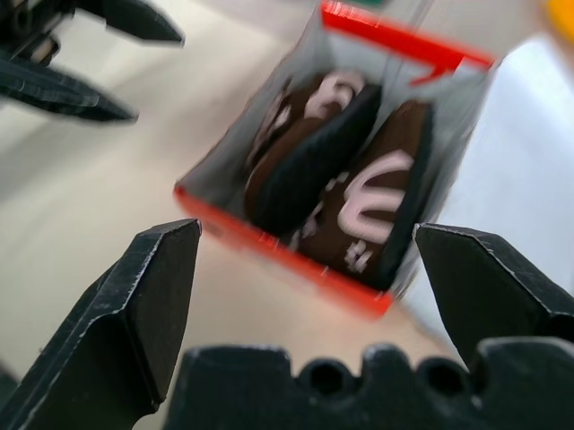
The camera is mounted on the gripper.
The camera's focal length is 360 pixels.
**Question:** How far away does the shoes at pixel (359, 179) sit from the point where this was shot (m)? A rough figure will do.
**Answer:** 0.23 m.

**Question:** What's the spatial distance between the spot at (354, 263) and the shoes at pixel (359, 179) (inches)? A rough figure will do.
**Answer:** 2 in.

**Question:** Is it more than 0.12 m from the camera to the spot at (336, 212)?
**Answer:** Yes.

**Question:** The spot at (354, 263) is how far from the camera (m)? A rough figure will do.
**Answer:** 0.21 m.

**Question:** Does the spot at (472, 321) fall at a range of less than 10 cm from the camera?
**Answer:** Yes.

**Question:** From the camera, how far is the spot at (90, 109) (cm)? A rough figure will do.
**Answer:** 16 cm.

